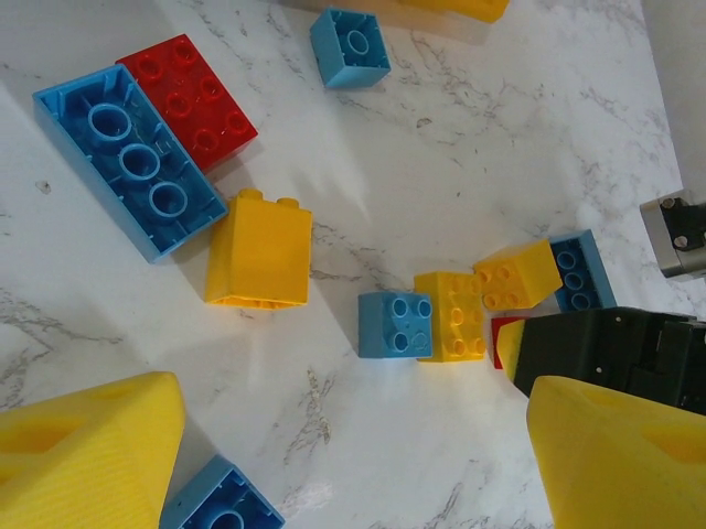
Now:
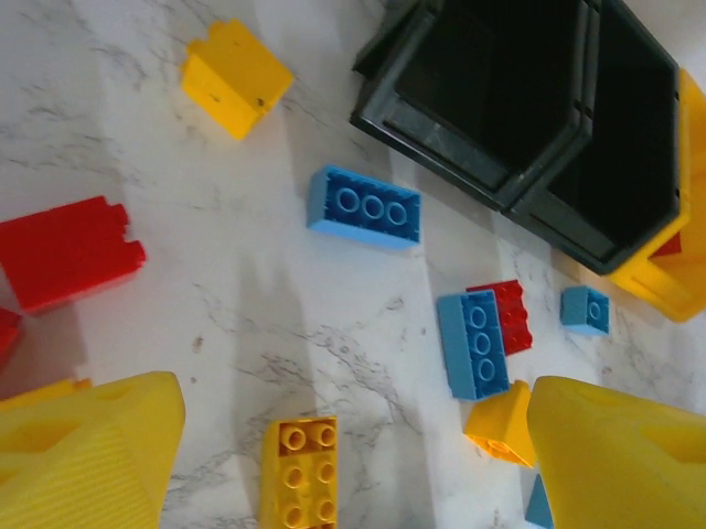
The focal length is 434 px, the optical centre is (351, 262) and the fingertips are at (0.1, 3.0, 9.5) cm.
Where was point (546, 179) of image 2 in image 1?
out of view
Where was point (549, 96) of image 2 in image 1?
out of view
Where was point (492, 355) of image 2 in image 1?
[173, 173]
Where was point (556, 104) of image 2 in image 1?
out of view
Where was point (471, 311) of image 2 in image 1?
[89, 116]
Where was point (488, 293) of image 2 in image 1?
[115, 76]
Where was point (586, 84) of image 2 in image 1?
out of view
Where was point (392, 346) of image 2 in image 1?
out of view
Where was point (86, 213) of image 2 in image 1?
out of view
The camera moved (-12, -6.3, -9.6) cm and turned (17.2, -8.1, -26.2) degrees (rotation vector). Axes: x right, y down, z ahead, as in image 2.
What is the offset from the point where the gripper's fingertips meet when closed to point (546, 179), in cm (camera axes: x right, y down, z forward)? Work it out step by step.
Match in image 1: out of view, so can't triangulate
Depth ≈ 27.0 cm
Right of the camera ≈ 12.3 cm
Down from the camera ≈ -5.3 cm
From the fingertips = (right, down, depth) - fingertips = (12.3, -5.3, 27.0) - (0.1, 3.0, 9.5) = (12.2, -8.3, 17.5) cm
Would closing now pinch that exact spot? no
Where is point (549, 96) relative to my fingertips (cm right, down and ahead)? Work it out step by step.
Match in image 1: out of view, so can't triangulate
Depth ≈ 27.2 cm
Right of the camera ≈ 12.6 cm
Down from the camera ≈ -10.6 cm
From the fingertips = (right, down, depth) - fingertips = (12.6, -10.6, 27.2) - (0.1, 3.0, 9.5) = (12.5, -13.6, 17.7) cm
Would closing now pinch that exact spot? no
